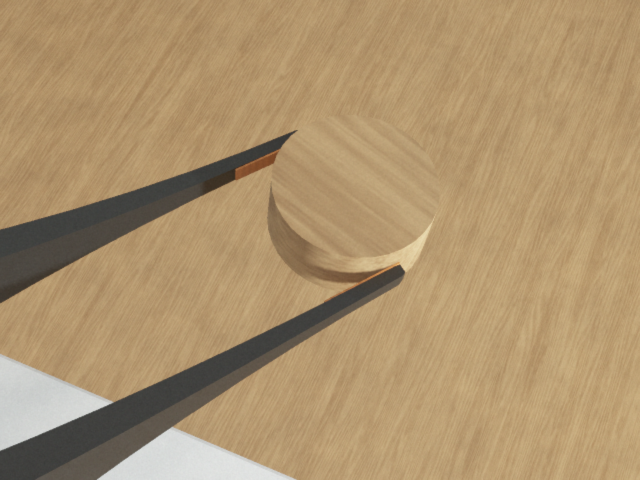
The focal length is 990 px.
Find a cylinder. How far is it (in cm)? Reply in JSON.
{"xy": [350, 200], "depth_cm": 27.2}
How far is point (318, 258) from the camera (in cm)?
26.8
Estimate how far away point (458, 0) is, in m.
1.630
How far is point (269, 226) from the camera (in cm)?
28.5
